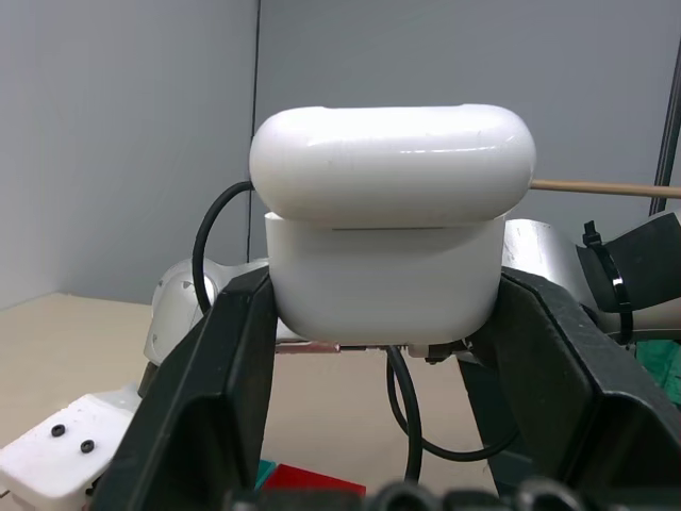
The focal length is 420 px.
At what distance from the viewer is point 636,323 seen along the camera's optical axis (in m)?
0.227

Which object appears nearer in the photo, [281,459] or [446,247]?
[446,247]

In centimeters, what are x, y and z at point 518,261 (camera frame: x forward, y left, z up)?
(22.5, -9.5, -0.3)

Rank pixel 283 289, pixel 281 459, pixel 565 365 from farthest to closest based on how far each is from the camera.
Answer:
pixel 281 459
pixel 283 289
pixel 565 365

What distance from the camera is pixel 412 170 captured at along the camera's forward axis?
7.0 cm

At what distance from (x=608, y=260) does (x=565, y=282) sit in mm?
41

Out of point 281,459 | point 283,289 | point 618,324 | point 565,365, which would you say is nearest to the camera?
point 565,365

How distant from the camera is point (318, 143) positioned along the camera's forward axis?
70 mm

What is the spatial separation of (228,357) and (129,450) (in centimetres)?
1.9

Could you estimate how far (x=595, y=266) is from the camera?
237 mm

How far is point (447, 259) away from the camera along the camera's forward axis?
83 millimetres

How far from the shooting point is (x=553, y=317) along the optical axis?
70 millimetres

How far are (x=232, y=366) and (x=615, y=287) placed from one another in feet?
0.770

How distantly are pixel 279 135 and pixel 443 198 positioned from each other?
3.0 centimetres

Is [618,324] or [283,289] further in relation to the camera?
[618,324]

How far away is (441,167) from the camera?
2.73 inches

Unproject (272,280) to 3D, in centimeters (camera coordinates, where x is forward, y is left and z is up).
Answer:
(9.2, 1.5, -0.5)

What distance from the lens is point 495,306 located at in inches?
3.59

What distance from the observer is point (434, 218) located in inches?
2.97

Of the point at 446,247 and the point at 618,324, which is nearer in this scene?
the point at 446,247

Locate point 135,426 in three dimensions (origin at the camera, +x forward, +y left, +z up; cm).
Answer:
(6.3, 3.2, -2.6)

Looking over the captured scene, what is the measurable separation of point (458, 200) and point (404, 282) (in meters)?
0.021
